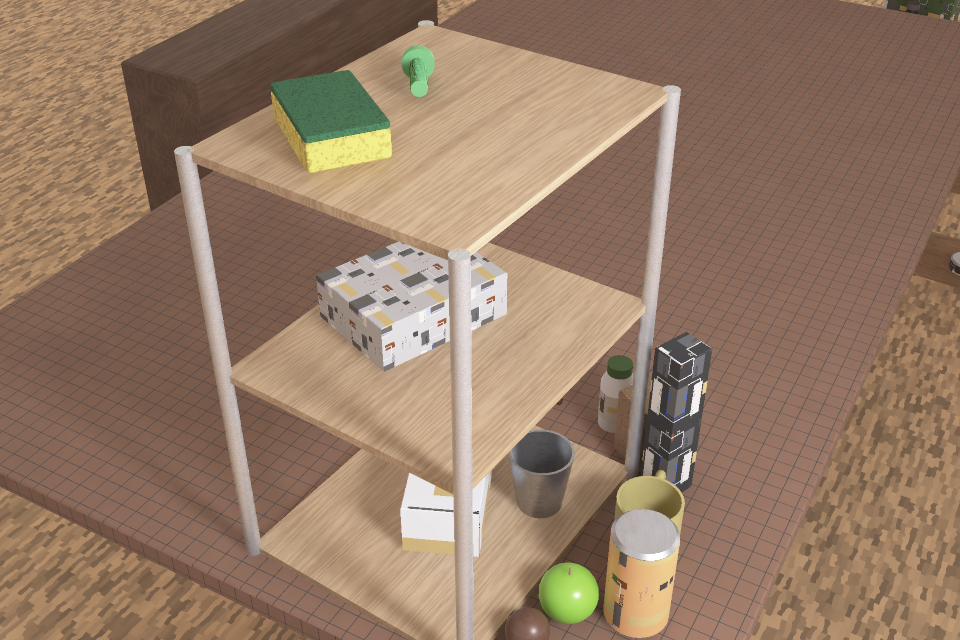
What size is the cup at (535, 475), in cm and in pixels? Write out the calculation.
True size ~ 9.4 cm
Edge pixels: (526, 513), (548, 430)
Apparent size = sqrt((548 - 526)**2 + (513 - 430)**2) = 86 px
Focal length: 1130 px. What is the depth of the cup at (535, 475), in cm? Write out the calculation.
Depth = focal length * true size / apparent size = 1130 * 9.4 / 86 = 123.5 cm
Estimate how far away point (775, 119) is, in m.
2.05
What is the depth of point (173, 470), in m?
1.32
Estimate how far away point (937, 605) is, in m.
2.13
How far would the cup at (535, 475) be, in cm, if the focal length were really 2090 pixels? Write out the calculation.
Depth = focal length * true size / apparent size = 2090 * 9.4 / 86 = 228.4 cm
